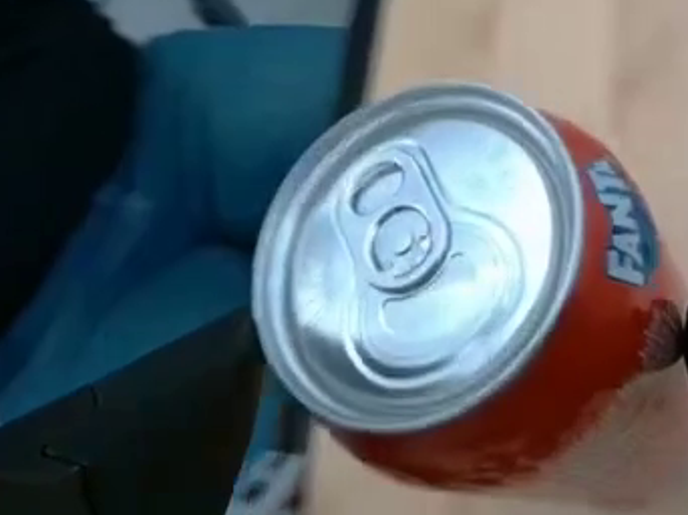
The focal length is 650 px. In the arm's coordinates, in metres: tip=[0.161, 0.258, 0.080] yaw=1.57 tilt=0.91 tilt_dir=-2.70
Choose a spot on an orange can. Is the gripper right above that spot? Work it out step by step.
Orange can: pixel (457, 284)
Spot straight below the gripper: (485, 324)
Error right in the picture: about 0.007 m (as if seen from straight overhead; perspective puts the point's pixel left of the landing spot)
Error up in the picture: about -0.001 m
Picture right, in the arm's axes = (cos(yaw), sin(yaw)) = (cos(1.57), sin(1.57)) = (0.001, 1.000)
Picture up, in the arm's axes = (-sin(yaw), cos(yaw)) = (-1.000, 0.001)
Move = error right * picture right + error up * picture up = 0.007 * (0.001, 1.000) + (-0.001) * (-1.000, 0.001) = (0.001, 0.007) m
New position = tip + move = (0.161, 0.258) + (0.001, 0.007) = (0.162, 0.265) m
Distance to move = sqrt(0.001^2 + 0.007^2) = 0.007 m
Lined up (within 0.02 m)? 0.007 < 0.02, so yes
